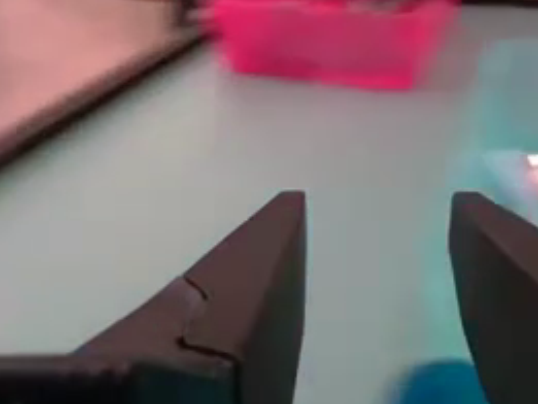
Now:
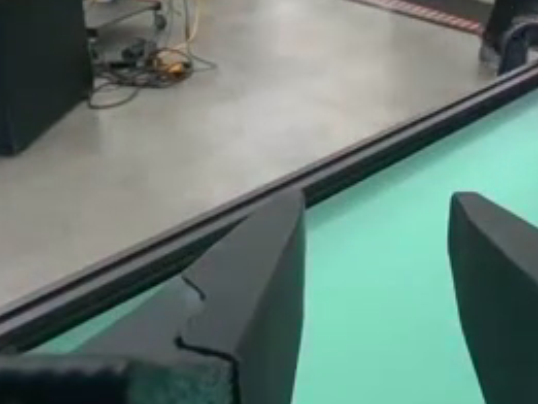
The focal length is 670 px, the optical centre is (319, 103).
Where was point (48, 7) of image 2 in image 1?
out of view
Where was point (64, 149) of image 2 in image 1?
out of view
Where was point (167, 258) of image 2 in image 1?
out of view
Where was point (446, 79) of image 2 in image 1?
hidden
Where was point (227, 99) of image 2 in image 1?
out of view
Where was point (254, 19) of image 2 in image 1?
out of view
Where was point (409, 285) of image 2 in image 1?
[45, 267]
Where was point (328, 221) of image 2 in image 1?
out of view
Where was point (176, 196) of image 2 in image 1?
out of view
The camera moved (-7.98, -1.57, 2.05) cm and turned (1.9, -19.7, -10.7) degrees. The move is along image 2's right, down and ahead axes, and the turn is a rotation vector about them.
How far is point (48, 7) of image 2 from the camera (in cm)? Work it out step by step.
Same point in image 1: out of view, so can't triangulate
Depth by eye ~ 242.5 cm
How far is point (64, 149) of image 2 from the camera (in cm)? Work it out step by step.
Same point in image 1: out of view, so can't triangulate
Depth by eye ~ 233.6 cm
